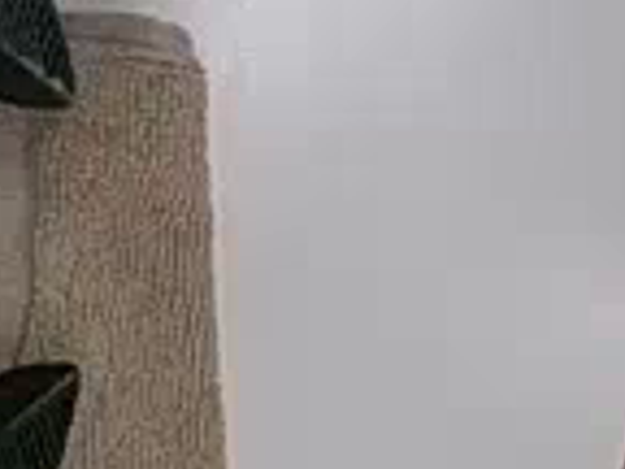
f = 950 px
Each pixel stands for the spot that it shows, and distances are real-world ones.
From point <379, 401> to point <136, 89> it is 148 mm.
The range from the camera to point <575, 466> is 436 mm.
The camera sees point <379, 401> at a depth of 332 mm.
Comparing point <427, 241> with point <136, 89>, the nearer to the camera is point <136, 89>.
